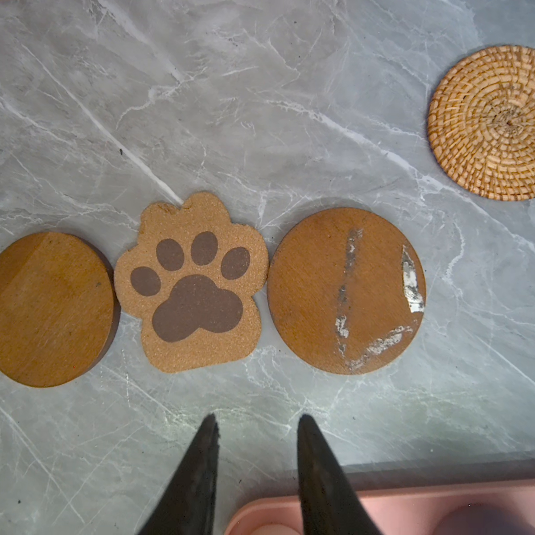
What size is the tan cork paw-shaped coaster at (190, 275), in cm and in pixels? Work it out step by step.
Physical size ≈ 11.5 cm
Opposite edges: (117, 296), (267, 266)
Size in the image = √((267 - 117)² + (296 - 266)²) = 153 px
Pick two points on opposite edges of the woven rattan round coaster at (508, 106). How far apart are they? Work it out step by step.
Physical size ≈ 10.7 cm
Opposite edges: (493, 198), (523, 47)
Size in the image = √((523 - 493)² + (198 - 47)²) = 154 px
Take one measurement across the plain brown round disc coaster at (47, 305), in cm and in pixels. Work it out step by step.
Physical size ≈ 10.8 cm
Opposite edges: (28, 236), (64, 382)
Size in the image = √((64 - 28)² + (382 - 236)²) = 150 px
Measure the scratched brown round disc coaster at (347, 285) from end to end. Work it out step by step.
Physical size ≈ 10.8 cm
Opposite edges: (268, 291), (425, 291)
Size in the image = 425 - 268 = 157 px
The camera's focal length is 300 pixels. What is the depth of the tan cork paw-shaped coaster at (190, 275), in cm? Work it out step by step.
Depth = focal length × physical size / size in the image = 300 × 11.5 / 153 = 22.5 cm
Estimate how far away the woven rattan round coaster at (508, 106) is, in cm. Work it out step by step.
Depth = focal length × physical size / size in the image = 300 × 10.7 / 154 = 20.8 cm
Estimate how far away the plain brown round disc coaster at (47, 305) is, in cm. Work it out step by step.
Depth = focal length × physical size / size in the image = 300 × 10.8 / 150 = 21.6 cm
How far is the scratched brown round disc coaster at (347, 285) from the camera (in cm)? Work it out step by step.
Depth = focal length × physical size / size in the image = 300 × 10.8 / 157 = 20.6 cm
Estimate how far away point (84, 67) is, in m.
0.249
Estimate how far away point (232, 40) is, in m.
0.241
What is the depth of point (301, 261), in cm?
21.4
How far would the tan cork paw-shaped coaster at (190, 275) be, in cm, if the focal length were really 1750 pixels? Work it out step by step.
Depth = focal length × physical size / size in the image = 1750 × 11.5 / 153 = 131.5 cm
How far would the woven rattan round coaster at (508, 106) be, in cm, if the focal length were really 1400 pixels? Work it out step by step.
Depth = focal length × physical size / size in the image = 1400 × 10.7 / 154 = 97.3 cm
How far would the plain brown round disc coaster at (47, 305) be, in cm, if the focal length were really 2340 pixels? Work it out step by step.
Depth = focal length × physical size / size in the image = 2340 × 10.8 / 150 = 168.5 cm
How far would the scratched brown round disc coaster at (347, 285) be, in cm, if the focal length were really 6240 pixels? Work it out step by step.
Depth = focal length × physical size / size in the image = 6240 × 10.8 / 157 = 429.2 cm
